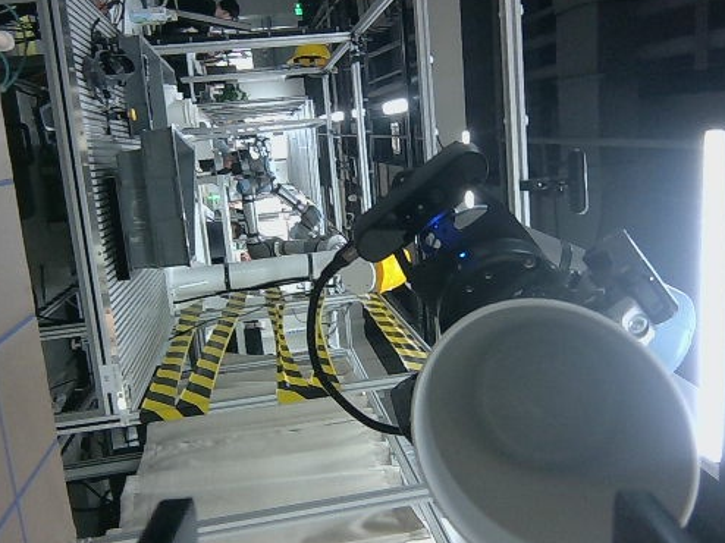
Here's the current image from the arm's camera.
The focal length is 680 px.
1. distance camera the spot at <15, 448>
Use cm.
I'd say 105.5 centimeters.
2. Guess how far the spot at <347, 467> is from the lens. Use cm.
Estimated at 279.3 centimeters.
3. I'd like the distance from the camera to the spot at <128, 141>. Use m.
Its depth is about 2.174 meters.
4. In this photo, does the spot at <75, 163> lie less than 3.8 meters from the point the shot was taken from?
Yes.
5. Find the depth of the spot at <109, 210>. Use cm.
Its depth is about 194.6 centimeters.
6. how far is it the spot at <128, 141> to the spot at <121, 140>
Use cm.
The distance is about 5.7 centimeters.
